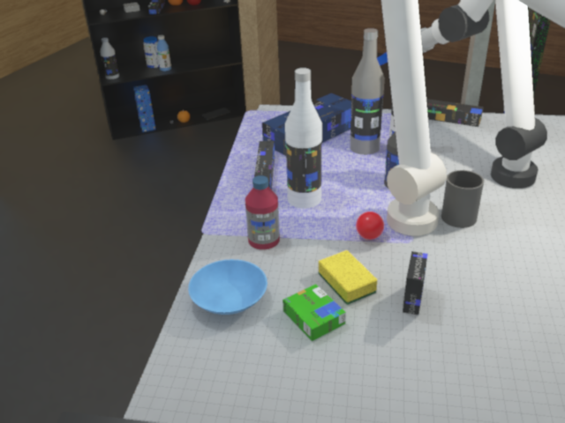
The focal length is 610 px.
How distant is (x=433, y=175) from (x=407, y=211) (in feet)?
0.31

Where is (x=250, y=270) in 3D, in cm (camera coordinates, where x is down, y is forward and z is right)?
(11.1, 112.4, -6.0)

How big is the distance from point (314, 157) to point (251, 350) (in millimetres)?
449

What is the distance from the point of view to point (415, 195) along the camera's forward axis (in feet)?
3.84

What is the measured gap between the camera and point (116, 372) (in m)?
1.88

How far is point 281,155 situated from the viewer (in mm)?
1523

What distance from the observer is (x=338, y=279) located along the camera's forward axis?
1.08 metres

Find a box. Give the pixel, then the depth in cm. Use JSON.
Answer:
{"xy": [314, 312], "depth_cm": 102.1}

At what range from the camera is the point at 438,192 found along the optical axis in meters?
1.36

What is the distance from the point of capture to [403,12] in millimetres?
1051

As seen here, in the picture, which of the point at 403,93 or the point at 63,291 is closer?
the point at 403,93

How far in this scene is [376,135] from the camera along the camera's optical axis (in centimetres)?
149.0

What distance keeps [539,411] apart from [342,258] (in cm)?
41.4

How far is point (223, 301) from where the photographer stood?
3.564 ft

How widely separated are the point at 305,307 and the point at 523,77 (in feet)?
2.25

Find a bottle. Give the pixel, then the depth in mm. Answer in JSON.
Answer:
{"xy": [304, 146], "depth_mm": 1240}

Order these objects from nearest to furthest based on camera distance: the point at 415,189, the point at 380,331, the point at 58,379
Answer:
the point at 380,331 → the point at 415,189 → the point at 58,379

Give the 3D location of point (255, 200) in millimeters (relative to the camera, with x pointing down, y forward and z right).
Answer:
(-21, 1156, -51)

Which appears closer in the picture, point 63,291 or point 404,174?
point 404,174
